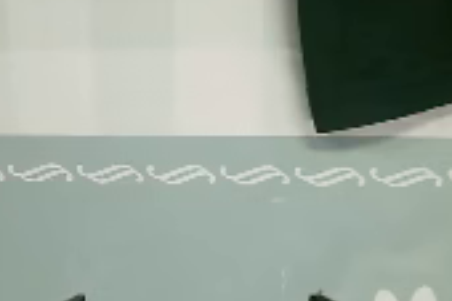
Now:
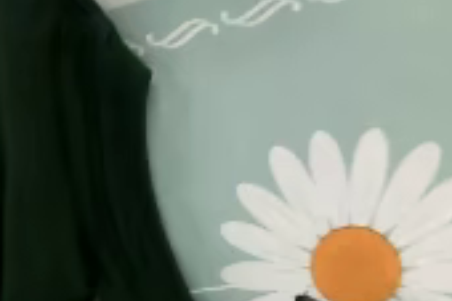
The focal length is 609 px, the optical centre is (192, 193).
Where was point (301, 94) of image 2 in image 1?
[416, 249]
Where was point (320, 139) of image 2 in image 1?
[421, 289]
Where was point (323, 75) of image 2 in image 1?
[438, 239]
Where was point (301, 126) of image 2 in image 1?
[409, 275]
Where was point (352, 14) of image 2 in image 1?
out of view
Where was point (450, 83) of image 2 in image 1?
out of view
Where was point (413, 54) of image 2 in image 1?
out of view
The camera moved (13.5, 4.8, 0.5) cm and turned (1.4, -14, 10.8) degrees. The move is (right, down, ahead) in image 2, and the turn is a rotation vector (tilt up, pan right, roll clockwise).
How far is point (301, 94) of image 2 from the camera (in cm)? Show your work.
Same point in image 1: (416, 249)
Lens distortion: small
With the camera's turn undone = (416, 249) rotated by (-1.4, 14, -10.8) degrees = (615, 208)
Parallax in x = 615 − 301 = 314 px
Pixels from centre = 615 − 192 = 423 px
Depth = (focal length × move right − pixels from centre × move ahead) ÷ parallax = (609 × 13.5 − 423 × 0.5) ÷ 314 = (8221.5 − 211.5) ÷ 314 = 8010 ÷ 314 = 25.5 cm
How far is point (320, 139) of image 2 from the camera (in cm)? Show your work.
Same point in image 1: (421, 289)
Lens distortion: small
With the camera's turn undone = (421, 289) rotated by (-1.4, 14, -10.8) degrees = (631, 252)
Parallax in x = 631 − 320 = 311 px
Pixels from centre = 631 − 192 = 439 px
Depth = (focal length × move right − pixels from centre × move ahead) ÷ parallax = (609 × 13.5 − 439 × 0.5) ÷ 311 = (8221.5 − 219.5) ÷ 311 = 8002 ÷ 311 = 25.7 cm
